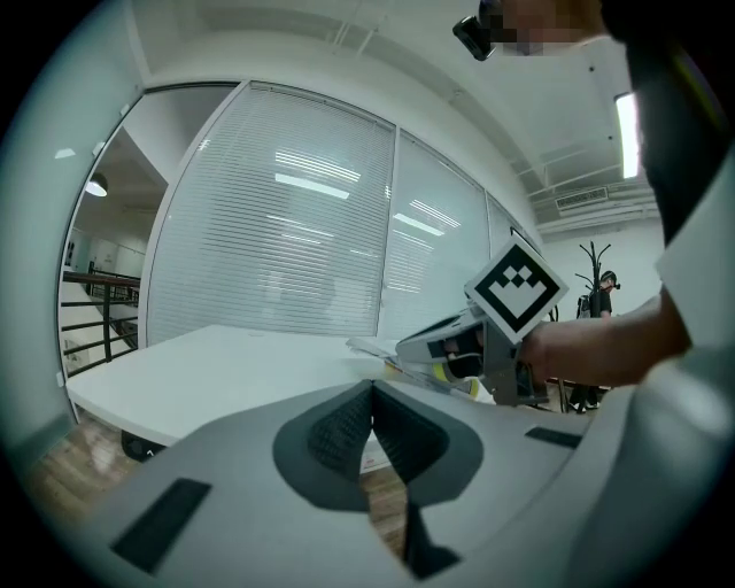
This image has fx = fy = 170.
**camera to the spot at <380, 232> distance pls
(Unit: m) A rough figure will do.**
around 0.90 metres

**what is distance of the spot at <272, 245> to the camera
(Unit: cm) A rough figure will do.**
around 68 centimetres

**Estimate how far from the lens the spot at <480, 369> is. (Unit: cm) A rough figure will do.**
around 18 centimetres

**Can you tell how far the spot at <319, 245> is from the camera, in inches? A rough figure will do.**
around 30 inches

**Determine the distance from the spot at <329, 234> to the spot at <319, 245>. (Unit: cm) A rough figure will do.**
around 7 centimetres

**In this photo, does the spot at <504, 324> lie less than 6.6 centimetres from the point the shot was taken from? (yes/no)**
no

